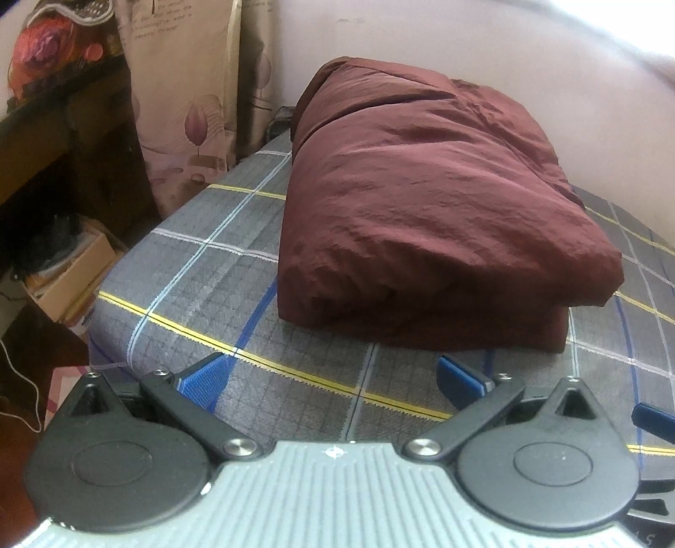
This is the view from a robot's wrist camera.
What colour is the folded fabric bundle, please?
The folded fabric bundle is maroon.
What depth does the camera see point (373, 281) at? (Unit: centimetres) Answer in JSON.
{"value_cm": 15.2}
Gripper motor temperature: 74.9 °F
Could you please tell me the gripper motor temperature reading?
74.9 °F
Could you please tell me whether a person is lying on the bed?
No, nobody is lying on the bed.
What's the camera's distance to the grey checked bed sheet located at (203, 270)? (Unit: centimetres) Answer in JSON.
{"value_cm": 25.3}
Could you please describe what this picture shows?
A folded piece of fabric rests on a bed with a checked covering, with a gripper in the foreground and a curtain and wooden furniture to the left.
